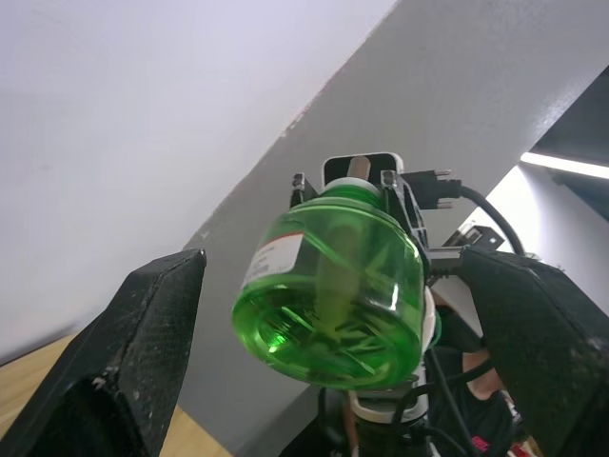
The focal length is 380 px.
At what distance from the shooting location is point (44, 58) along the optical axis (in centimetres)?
18.4

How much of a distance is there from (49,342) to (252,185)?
0.40 metres

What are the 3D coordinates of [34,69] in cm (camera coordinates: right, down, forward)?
(-13.6, -7.9, 18.4)

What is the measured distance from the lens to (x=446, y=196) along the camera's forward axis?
21.0 cm

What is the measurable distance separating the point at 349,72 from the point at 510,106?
0.31m

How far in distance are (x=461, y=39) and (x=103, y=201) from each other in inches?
25.79

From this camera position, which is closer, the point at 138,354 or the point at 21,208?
the point at 138,354

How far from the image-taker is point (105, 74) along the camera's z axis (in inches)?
8.84

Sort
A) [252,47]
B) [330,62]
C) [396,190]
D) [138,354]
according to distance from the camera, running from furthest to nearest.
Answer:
[330,62]
[252,47]
[396,190]
[138,354]

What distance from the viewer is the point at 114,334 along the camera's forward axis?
0.06 m

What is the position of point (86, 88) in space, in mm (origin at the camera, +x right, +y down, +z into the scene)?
(-132, -83, 220)

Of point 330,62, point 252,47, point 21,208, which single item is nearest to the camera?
point 21,208

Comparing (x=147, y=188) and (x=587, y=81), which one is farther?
(x=587, y=81)

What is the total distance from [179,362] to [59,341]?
532 millimetres

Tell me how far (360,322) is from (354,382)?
2.9 cm

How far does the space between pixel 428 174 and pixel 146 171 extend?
0.885 feet

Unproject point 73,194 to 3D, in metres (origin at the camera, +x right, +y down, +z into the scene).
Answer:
(-0.183, -0.025, 0.289)

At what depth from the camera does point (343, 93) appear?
2.243ft

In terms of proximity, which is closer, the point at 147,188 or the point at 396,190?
the point at 396,190

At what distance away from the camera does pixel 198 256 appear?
3.91 inches

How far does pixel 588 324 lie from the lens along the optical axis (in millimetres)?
64

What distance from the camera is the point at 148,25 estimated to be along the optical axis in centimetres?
22.2

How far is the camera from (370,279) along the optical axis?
8.7 centimetres
